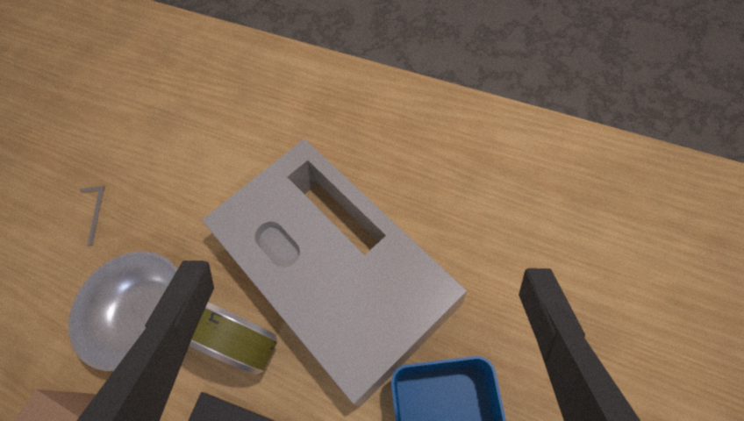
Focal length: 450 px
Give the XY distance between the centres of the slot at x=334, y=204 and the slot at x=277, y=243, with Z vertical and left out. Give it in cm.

6.4

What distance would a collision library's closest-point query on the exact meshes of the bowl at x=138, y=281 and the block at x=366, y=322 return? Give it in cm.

4.6

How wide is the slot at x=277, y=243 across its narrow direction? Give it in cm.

2.7

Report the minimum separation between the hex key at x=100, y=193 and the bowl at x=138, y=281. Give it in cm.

6.2

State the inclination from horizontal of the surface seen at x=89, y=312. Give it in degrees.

60

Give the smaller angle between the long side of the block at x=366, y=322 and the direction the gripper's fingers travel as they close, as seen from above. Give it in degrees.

46

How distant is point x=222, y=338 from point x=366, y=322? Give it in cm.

11.3

